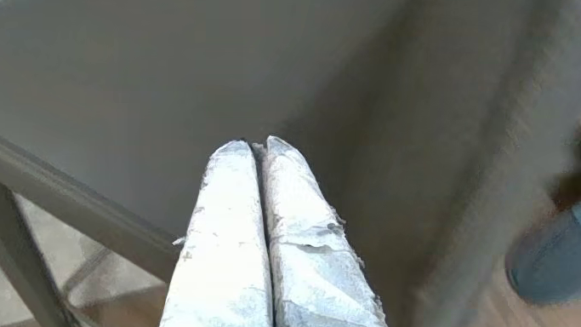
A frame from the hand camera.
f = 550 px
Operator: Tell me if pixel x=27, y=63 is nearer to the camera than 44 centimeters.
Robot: yes
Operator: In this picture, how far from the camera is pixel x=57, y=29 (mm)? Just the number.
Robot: 368
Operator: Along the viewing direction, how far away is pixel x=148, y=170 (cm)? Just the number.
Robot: 28.4
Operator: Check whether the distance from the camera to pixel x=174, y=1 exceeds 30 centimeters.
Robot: yes
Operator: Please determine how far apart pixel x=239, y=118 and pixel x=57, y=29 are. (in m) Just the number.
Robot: 0.158
